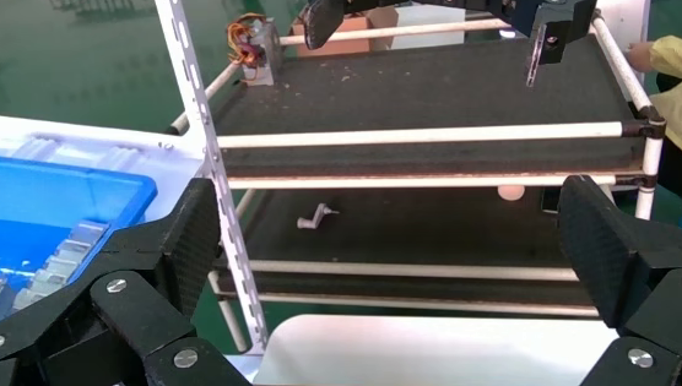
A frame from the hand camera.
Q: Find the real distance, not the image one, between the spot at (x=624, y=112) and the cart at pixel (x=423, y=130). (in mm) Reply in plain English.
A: Taking depth into account, the spot at (x=624, y=112) and the cart at pixel (x=423, y=130) are 431 mm apart.
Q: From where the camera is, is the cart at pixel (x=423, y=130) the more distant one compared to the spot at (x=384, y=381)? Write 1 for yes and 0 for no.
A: 1
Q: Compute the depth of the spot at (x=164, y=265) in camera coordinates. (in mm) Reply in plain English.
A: The estimated depth of the spot at (x=164, y=265) from the camera is 123 mm.
